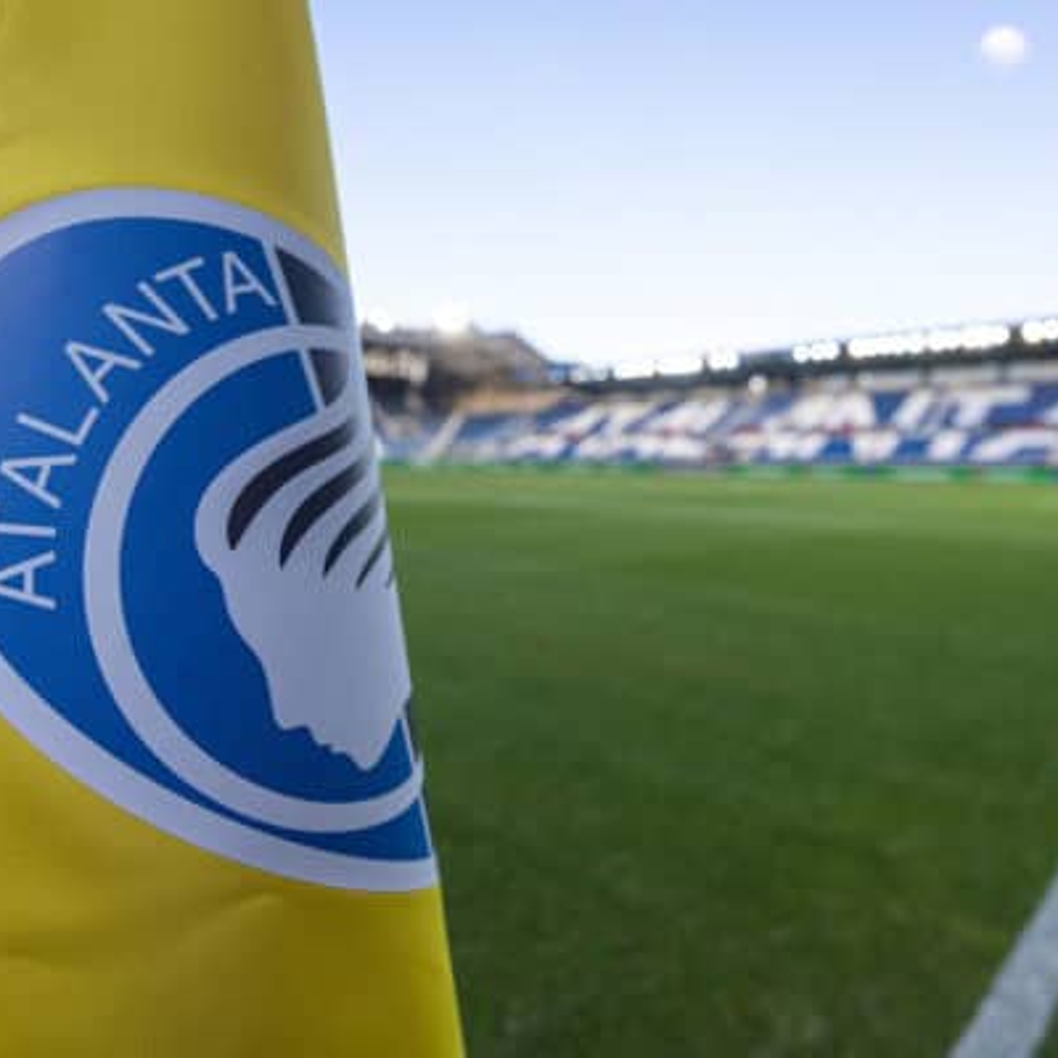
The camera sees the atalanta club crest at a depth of 0.27 meters.
